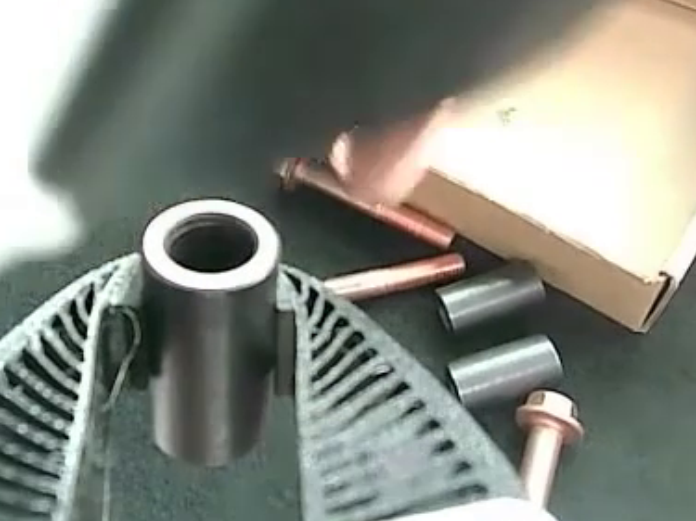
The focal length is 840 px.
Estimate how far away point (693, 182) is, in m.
0.330
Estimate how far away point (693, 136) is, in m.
0.343
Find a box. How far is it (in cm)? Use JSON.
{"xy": [646, 160], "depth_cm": 33.9}
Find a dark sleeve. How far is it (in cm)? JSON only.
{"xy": [208, 332], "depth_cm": 11.9}
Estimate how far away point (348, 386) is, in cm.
10.2
